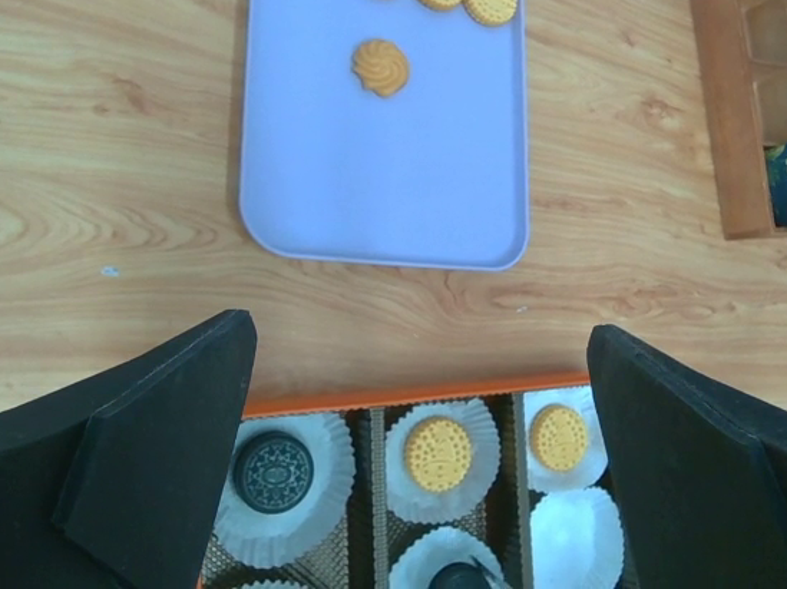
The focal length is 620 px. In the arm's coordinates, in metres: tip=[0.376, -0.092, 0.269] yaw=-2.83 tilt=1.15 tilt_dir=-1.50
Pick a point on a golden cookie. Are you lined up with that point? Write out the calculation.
Golden cookie: pixel (439, 453)
Going straight down, the gripper lands at: (217, 358)
Offset right in the picture: about 0.147 m
Offset up in the picture: about -0.058 m
Picture right, in the arm's axes = (cos(yaw), sin(yaw)) = (cos(-2.83), sin(-2.83)) = (-0.952, -0.307)
Picture up, in the arm's axes = (-sin(yaw), cos(yaw)) = (0.307, -0.952)
Move = offset right * picture right + offset up * picture up = 0.147 * (-0.952, -0.307) + (-0.058) * (0.307, -0.952) = (-0.158, 0.010) m
Target = tip + move = (0.376, -0.092) + (-0.158, 0.010) = (0.218, -0.082) m
Distance to move = sqrt((-0.158)^2 + 0.010^2) = 0.158 m
Lined up (within 0.02 m)? 0.158 >= 0.02, so no
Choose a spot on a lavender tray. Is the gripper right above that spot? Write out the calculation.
Lavender tray: pixel (383, 181)
Going straight down, the gripper lands at: (217, 358)
Offset right in the picture: about 0.102 m
Offset up in the picture: about 0.127 m
Picture right, in the arm's axes = (cos(yaw), sin(yaw)) = (cos(-2.83), sin(-2.83)) = (-0.952, -0.307)
Picture up, in the arm's axes = (-sin(yaw), cos(yaw)) = (0.307, -0.952)
Move = offset right * picture right + offset up * picture up = 0.102 * (-0.952, -0.307) + 0.127 * (0.307, -0.952) = (-0.058, -0.152) m
Target = tip + move = (0.376, -0.092) + (-0.058, -0.152) = (0.318, -0.244) m
Distance to move = sqrt((-0.058)^2 + (-0.152)^2) = 0.163 m
Lined up (within 0.02 m)? 0.163 >= 0.02, so no
